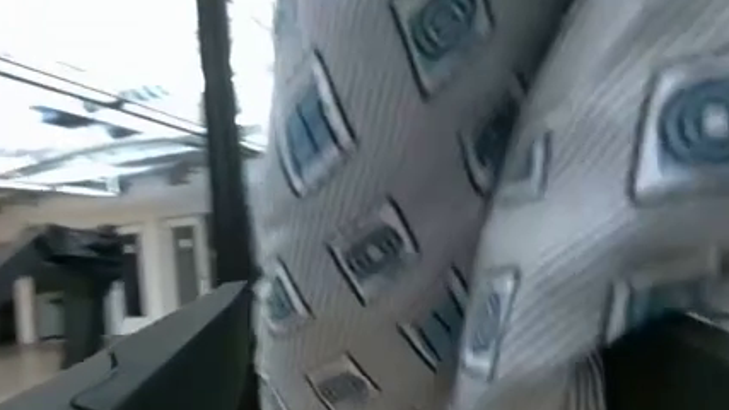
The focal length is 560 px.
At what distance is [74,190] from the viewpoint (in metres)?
4.017

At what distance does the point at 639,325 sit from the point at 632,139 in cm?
3.0

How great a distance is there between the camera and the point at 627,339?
88 mm

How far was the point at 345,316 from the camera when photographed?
0.354 feet

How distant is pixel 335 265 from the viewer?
104 millimetres

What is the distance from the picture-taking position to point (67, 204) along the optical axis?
401.7cm

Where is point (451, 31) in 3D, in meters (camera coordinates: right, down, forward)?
(0.013, -0.027, 0.086)

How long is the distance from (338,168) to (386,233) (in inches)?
0.57

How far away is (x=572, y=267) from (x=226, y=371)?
5.6cm

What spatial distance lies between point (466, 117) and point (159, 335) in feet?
0.191

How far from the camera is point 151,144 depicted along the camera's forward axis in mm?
4071

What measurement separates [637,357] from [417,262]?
0.039 meters

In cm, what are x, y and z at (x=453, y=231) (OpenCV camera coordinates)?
(1.6, 0.5, 9.9)

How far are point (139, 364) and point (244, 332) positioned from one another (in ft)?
0.105

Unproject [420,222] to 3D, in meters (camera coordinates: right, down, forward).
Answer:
(0.010, 0.003, 0.098)

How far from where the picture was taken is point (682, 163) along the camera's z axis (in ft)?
0.231

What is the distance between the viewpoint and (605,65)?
0.073 metres

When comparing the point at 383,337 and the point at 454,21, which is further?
the point at 383,337

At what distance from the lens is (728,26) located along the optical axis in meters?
0.066
